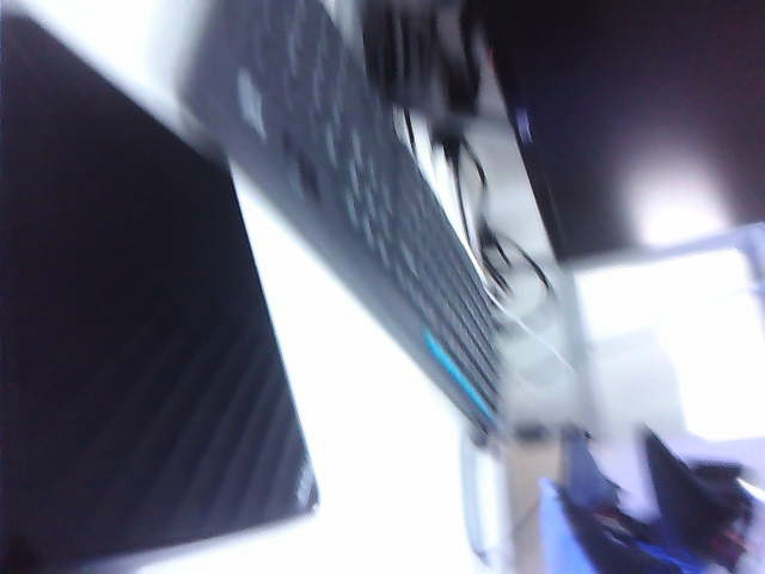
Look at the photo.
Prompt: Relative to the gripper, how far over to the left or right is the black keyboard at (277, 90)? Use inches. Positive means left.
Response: 1.4

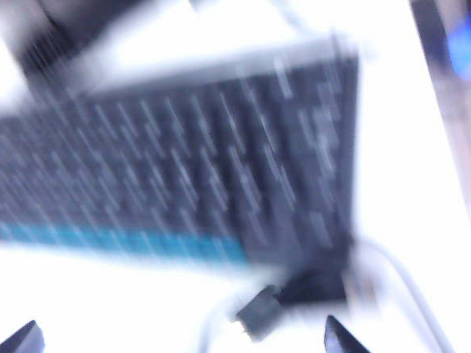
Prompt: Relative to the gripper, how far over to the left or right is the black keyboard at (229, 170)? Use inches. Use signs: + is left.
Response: -0.5

